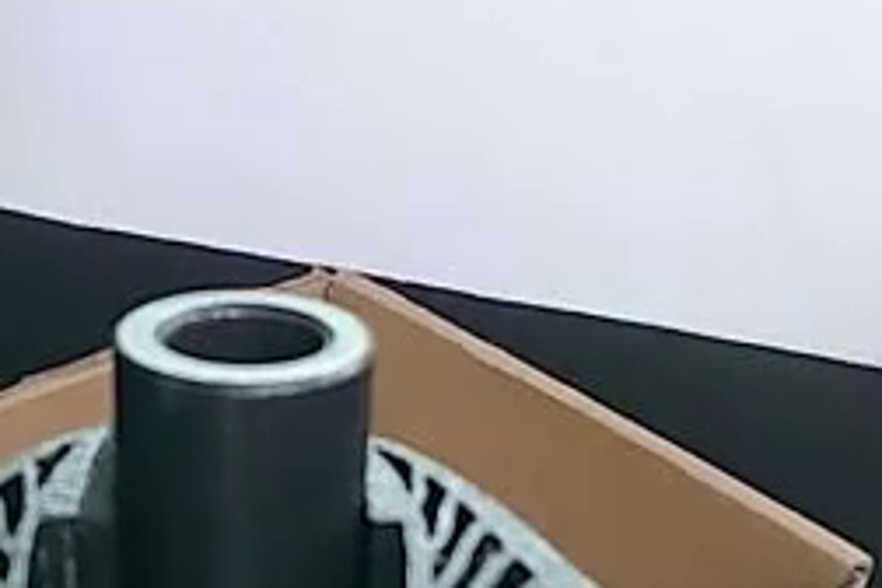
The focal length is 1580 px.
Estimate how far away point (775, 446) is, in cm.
43.4
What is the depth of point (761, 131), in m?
0.45
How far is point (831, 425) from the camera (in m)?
0.45
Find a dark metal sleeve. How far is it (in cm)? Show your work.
Pixel: (243, 390)
Edge pixels: (117, 558), (362, 558)
Span in the image = 362 - 117 = 245 px
Physical span ≈ 1.8 cm
Distance from the camera = focal length × physical span / span in the image = 1580 × 1.8 / 245 = 11.6 cm
